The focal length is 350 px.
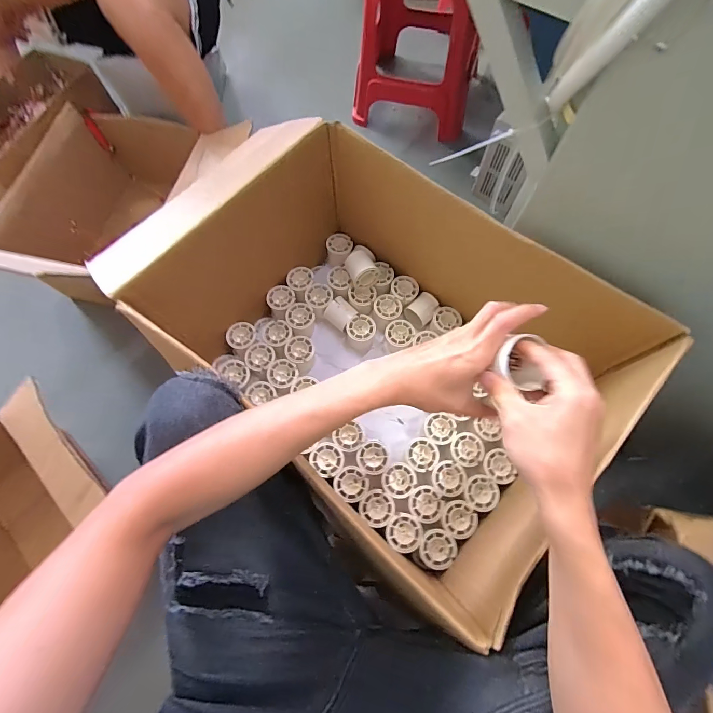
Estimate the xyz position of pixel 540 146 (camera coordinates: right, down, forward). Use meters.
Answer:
(0.219, -0.249, 0.422)

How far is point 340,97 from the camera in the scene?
135.9 centimetres

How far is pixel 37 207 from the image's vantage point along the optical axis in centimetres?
84.3

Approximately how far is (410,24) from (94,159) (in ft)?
3.518

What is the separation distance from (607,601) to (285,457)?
26.5 cm

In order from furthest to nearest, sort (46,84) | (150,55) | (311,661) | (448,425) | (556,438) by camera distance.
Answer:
(46,84)
(150,55)
(448,425)
(311,661)
(556,438)

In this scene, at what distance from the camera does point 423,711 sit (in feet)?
1.057

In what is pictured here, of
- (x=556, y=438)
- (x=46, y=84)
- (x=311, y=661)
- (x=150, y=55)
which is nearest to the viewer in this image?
(x=556, y=438)

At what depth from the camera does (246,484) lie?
0.312 metres

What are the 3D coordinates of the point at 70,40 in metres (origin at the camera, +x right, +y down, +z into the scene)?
(-0.758, -0.839, 0.942)

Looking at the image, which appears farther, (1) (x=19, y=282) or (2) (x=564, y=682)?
(1) (x=19, y=282)

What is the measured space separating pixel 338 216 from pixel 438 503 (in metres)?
0.567

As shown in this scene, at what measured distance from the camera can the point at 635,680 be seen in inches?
9.68

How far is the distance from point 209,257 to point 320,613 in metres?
0.494

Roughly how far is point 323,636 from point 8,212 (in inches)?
41.26

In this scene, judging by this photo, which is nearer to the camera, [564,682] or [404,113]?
[564,682]

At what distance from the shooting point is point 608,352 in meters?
0.517

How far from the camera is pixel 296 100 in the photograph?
133.7 centimetres

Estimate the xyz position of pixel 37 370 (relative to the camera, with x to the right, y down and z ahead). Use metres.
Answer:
(-1.026, 0.046, 1.140)

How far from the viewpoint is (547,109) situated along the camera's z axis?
0.412 meters

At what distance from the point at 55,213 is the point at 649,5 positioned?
1.150m

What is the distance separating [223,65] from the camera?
1214 mm

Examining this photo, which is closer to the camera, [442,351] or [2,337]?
[442,351]
